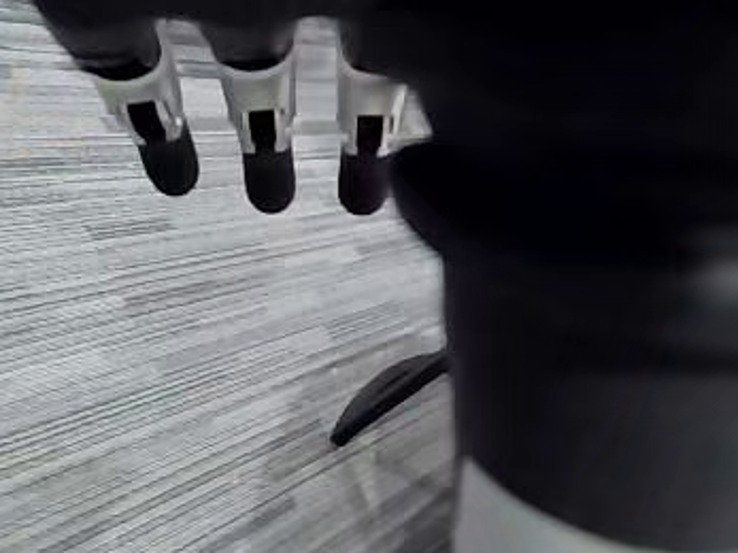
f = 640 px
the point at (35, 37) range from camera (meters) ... 0.814
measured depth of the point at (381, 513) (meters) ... 0.694
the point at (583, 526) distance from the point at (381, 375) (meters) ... 0.757
